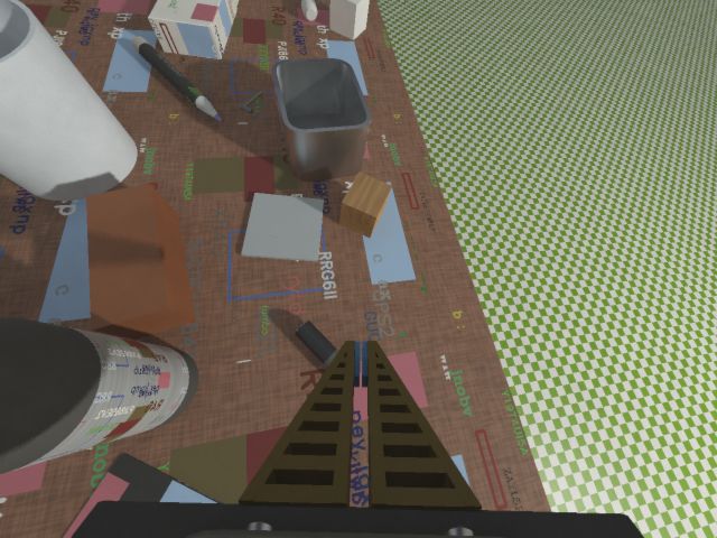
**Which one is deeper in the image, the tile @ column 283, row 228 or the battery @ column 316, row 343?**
the tile

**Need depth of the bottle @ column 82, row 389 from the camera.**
9.3 centimeters

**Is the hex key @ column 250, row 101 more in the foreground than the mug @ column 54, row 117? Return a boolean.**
false

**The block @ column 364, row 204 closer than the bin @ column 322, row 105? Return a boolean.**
true

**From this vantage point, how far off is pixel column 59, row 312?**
18.6 centimeters

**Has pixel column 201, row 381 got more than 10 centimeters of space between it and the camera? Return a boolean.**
true

